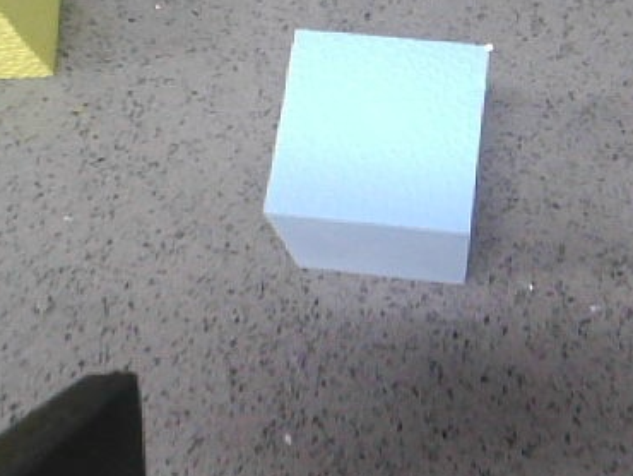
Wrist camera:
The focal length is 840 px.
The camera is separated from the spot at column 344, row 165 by 24.3 cm.
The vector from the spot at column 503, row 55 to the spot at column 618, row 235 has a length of 8.2 cm.
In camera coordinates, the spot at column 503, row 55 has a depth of 31.5 cm.
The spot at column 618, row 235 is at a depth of 28.6 cm.
